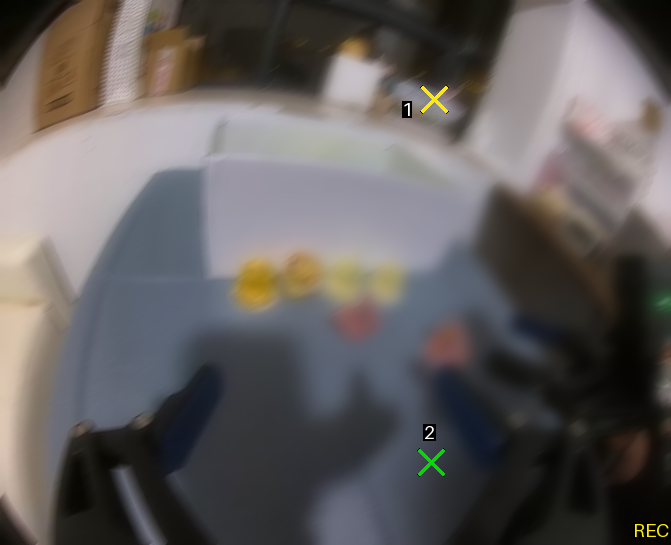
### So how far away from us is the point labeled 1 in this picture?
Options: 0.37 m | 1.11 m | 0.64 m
0.64 m

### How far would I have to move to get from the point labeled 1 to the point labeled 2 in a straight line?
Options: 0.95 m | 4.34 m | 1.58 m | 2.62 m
0.95 m

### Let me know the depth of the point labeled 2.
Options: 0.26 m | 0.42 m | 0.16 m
0.16 m

